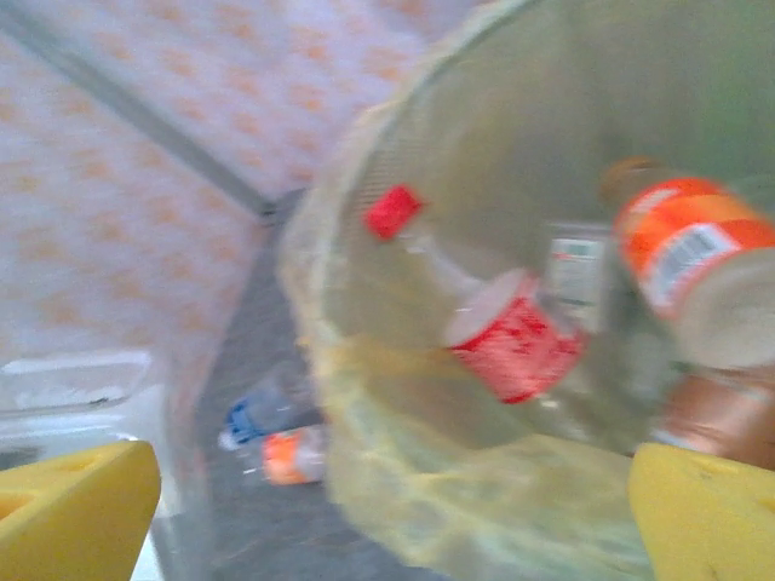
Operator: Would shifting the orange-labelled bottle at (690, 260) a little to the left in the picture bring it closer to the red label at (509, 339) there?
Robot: yes
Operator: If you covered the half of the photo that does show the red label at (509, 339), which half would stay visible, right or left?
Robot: left
